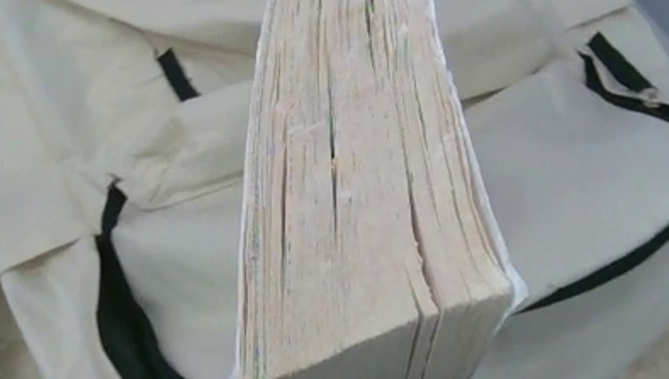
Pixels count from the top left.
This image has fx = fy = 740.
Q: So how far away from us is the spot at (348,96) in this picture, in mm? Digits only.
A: 106
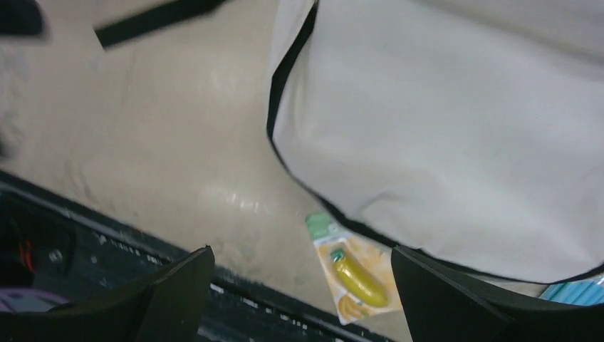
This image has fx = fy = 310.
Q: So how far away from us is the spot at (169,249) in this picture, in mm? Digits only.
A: 387
